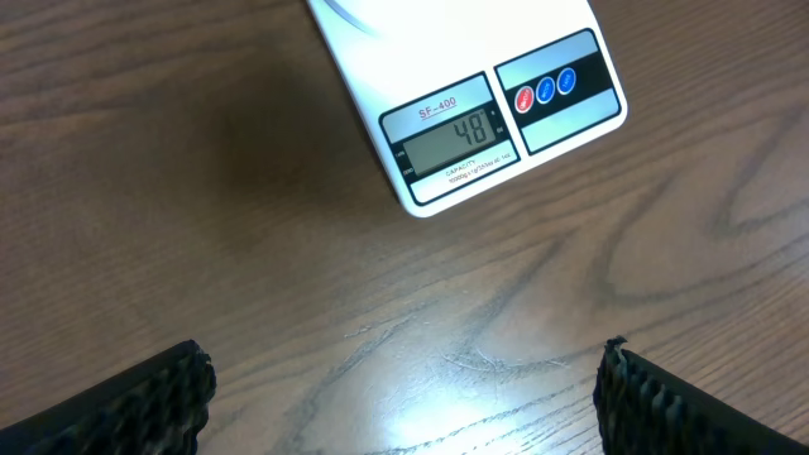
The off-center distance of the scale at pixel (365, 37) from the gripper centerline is 2.3 centimeters to the left.
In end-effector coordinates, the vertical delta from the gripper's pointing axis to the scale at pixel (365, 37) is 6.7 centimeters up.
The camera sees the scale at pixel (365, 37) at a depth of 22.3 centimeters.
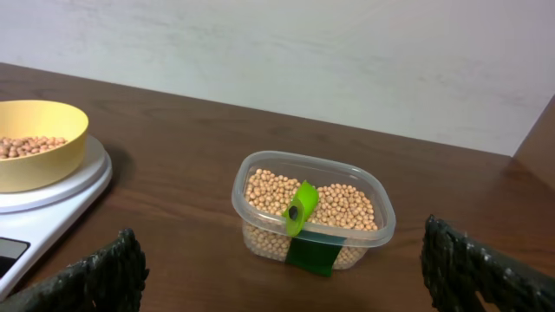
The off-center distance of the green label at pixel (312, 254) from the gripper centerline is 3.5 centimeters to the right.
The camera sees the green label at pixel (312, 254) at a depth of 26.7 centimeters.
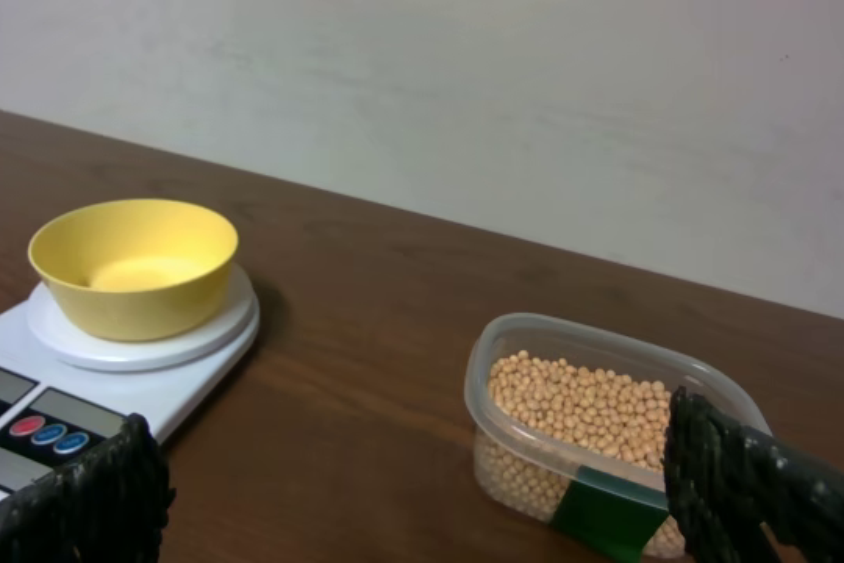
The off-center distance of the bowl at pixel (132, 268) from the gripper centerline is 19.4 centimeters to the left.
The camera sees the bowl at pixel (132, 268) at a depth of 36.3 centimeters.
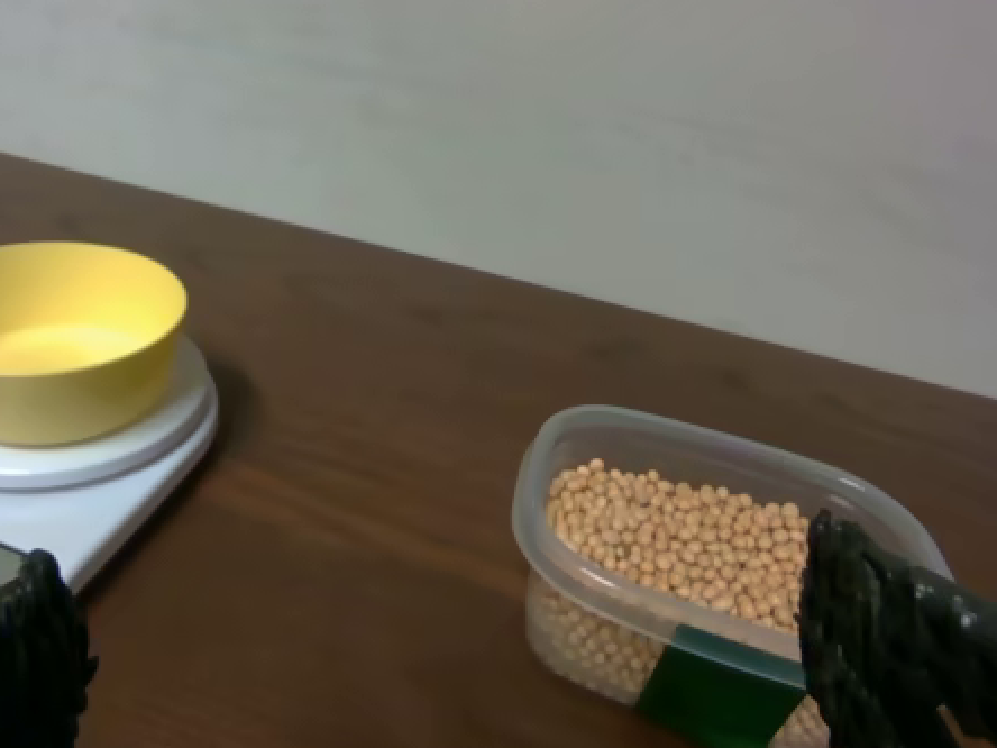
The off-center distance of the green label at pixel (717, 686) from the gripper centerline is 9.7 centimeters to the right.
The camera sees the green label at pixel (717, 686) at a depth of 23.6 centimeters.
